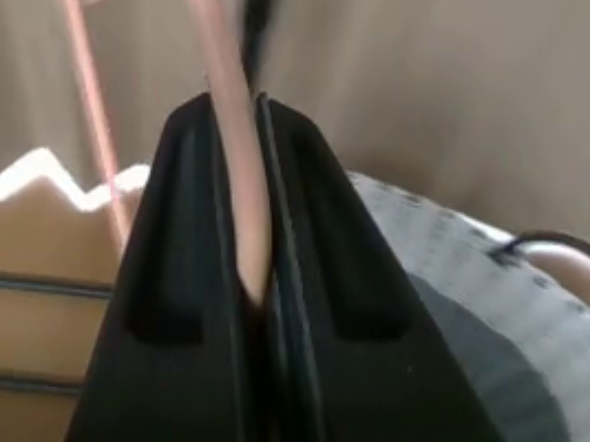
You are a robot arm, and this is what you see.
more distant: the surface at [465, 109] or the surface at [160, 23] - the surface at [465, 109]
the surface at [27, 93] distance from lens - 101.3 centimeters
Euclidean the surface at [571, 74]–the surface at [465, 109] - 15.3 centimeters
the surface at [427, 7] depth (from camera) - 94.6 centimeters
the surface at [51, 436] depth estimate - 100.1 centimeters
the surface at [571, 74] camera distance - 107.4 centimeters
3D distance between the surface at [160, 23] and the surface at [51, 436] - 59.1 centimeters
